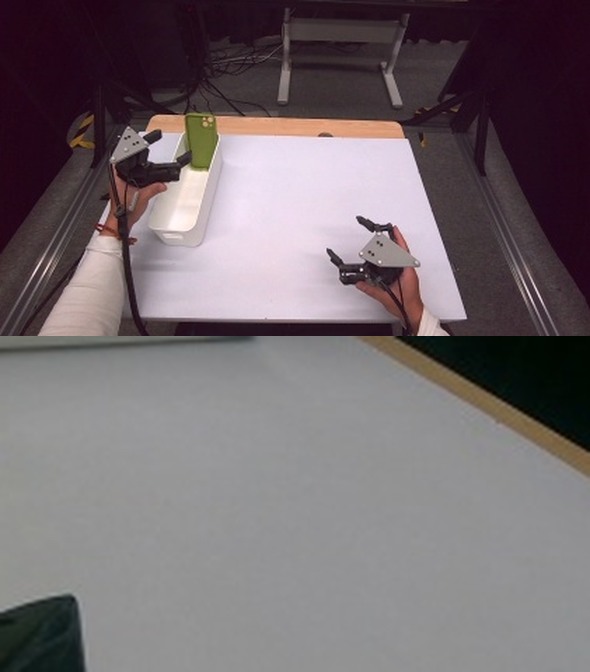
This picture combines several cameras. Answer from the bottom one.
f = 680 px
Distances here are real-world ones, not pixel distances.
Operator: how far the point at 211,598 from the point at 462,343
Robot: Around 1.47 metres, point to point.
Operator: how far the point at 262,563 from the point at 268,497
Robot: Around 0.05 metres, point to point.
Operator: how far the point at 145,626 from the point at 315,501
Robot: Around 0.12 metres, point to point.
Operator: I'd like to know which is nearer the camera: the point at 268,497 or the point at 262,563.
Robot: the point at 262,563
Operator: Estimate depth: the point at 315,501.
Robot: The camera is 0.32 metres from the point at 315,501.
